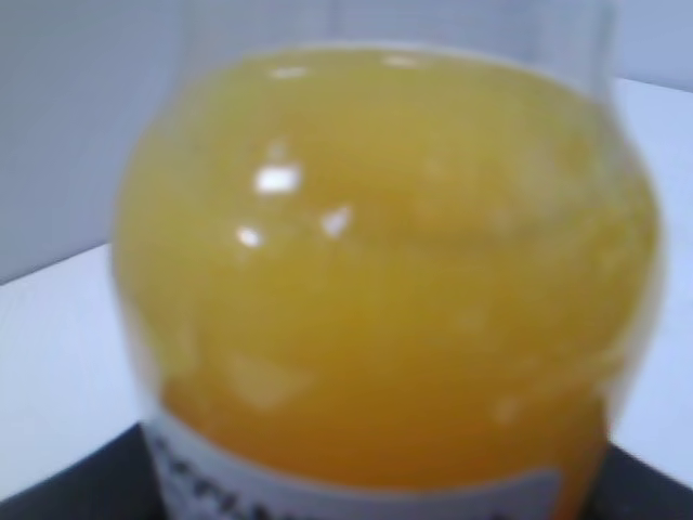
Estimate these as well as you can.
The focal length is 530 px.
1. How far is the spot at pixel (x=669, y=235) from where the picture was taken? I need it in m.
0.328 metres
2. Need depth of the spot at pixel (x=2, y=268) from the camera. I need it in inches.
11.5 inches
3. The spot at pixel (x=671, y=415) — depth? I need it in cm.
21.4 centimetres
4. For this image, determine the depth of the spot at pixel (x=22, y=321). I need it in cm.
25.8 centimetres
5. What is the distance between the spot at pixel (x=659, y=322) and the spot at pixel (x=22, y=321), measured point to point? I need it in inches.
12.2 inches
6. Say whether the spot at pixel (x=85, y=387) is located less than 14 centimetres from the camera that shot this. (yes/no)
No
